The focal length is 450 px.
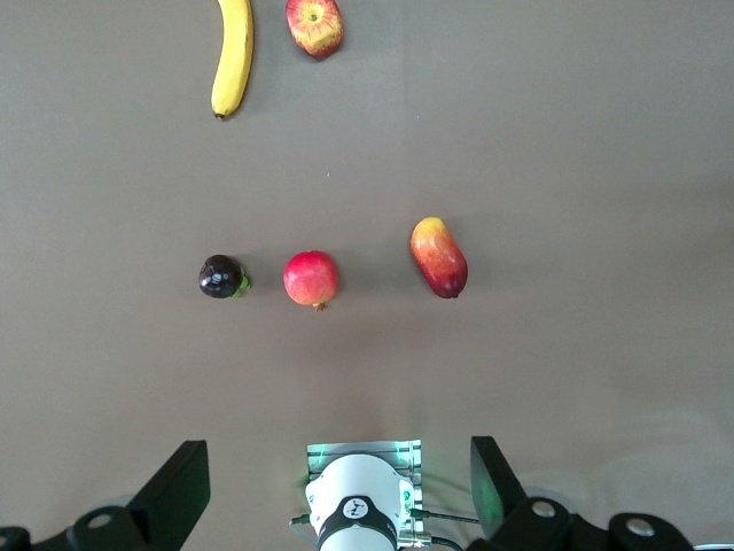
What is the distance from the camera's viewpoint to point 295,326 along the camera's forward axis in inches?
27.86

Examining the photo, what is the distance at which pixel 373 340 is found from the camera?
715mm

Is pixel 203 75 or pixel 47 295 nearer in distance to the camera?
pixel 203 75

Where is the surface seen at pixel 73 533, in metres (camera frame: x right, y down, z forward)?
(-0.067, 0.057, 0.099)

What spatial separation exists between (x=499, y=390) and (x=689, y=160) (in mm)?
445

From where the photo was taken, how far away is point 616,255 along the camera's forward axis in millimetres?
673

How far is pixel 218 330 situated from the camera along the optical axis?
70.9cm

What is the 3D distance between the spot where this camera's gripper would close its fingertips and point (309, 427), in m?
0.639

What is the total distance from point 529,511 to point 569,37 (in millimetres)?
645

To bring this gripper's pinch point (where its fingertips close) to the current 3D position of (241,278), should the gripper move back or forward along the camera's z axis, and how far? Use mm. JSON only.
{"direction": "forward", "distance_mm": 489}

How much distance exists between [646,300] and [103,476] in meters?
0.980

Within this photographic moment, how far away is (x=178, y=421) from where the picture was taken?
762mm

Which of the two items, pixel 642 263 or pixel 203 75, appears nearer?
pixel 203 75

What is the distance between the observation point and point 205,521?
2.728 feet

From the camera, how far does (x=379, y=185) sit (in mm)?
639

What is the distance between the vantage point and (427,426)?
2.515 ft

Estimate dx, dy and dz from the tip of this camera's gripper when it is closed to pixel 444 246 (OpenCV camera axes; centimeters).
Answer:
(11.3, -11.0, 45.4)

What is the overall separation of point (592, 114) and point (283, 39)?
430mm

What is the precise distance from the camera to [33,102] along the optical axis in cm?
60.2

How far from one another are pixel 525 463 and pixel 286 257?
1.827 ft

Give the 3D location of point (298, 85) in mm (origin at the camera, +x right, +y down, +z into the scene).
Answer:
(-97, -263, 598)

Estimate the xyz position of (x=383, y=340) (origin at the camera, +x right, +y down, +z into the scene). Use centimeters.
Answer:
(2.1, 9.6, 71.5)

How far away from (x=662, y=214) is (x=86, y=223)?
85.4cm

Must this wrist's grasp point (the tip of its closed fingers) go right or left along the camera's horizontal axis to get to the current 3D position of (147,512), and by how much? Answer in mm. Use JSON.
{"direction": "left", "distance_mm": 47}

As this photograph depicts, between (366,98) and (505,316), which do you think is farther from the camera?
(505,316)
